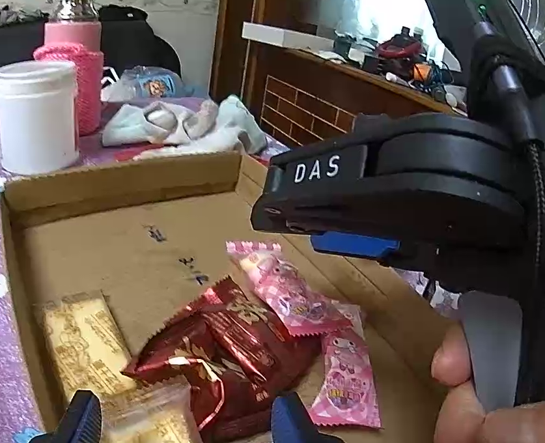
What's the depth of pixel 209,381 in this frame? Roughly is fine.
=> 0.15 m
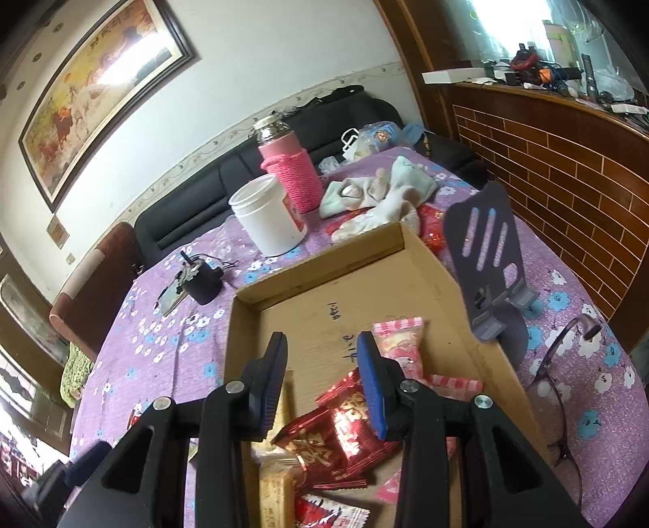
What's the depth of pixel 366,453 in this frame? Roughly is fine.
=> 0.13 m
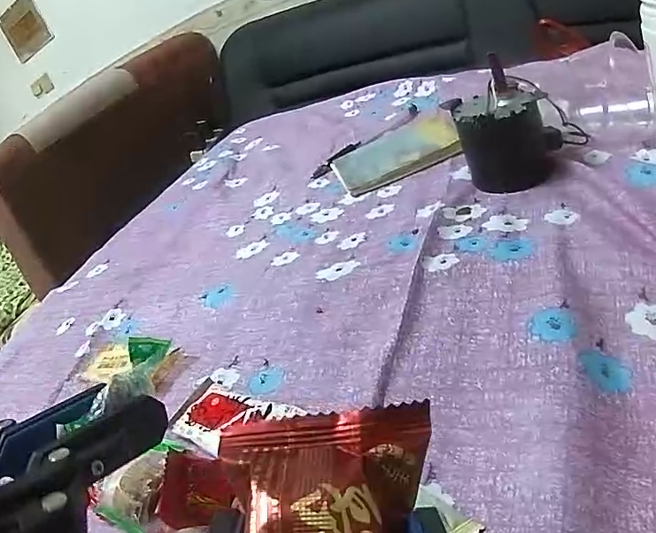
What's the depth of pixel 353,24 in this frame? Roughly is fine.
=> 1.44 m
